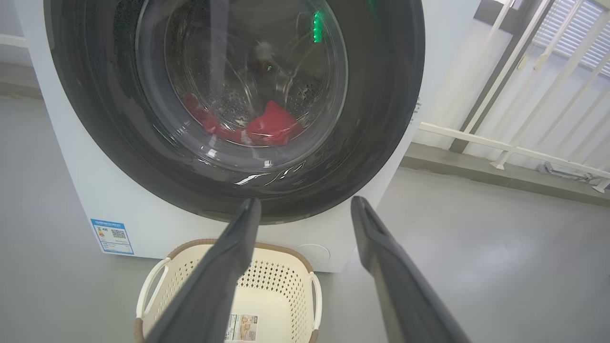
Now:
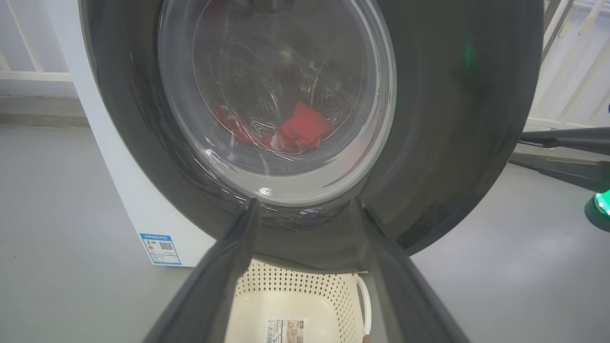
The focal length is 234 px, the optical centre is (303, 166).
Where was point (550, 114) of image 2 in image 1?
[505, 136]
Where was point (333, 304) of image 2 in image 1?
[289, 300]
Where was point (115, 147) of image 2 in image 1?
[69, 124]
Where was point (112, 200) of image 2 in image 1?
[61, 181]
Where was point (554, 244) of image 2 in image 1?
[495, 253]
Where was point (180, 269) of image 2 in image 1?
[133, 259]
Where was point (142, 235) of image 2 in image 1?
[92, 221]
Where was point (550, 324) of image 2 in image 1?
[485, 326]
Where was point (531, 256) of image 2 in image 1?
[474, 263]
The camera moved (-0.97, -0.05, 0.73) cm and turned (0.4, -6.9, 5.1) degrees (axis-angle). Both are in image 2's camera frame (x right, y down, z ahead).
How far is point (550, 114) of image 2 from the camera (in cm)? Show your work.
In image 1: (505, 136)
Lens distortion: too large to triangulate
Depth: about 127.1 cm
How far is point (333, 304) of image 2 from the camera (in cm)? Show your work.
In image 1: (289, 300)
Lens distortion: small
Corrected for the turn = (289, 300) rotated by (-0.4, 6.9, -5.1) degrees = (329, 302)
Parallax in x = 329 - 333 = -4 px, too small to triangulate
Depth: about 52.6 cm
